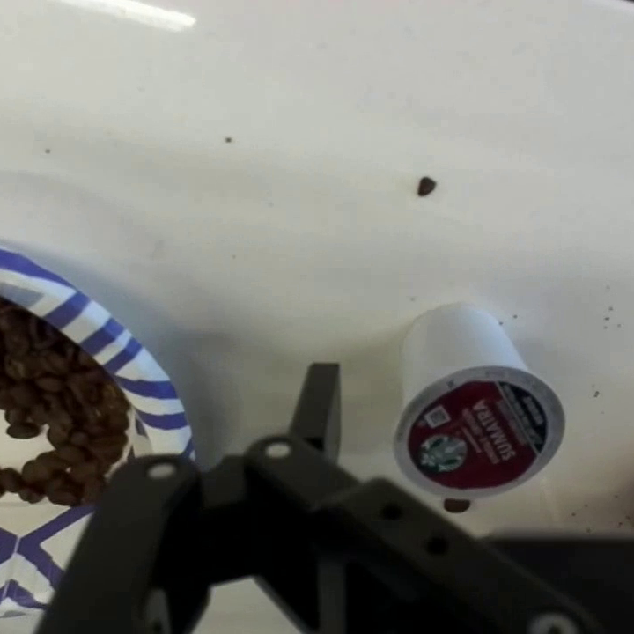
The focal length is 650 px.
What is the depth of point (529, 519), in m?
0.27
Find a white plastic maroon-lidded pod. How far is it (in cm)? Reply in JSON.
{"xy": [480, 430], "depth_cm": 18.3}
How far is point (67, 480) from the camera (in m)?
0.23
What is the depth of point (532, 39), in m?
0.17
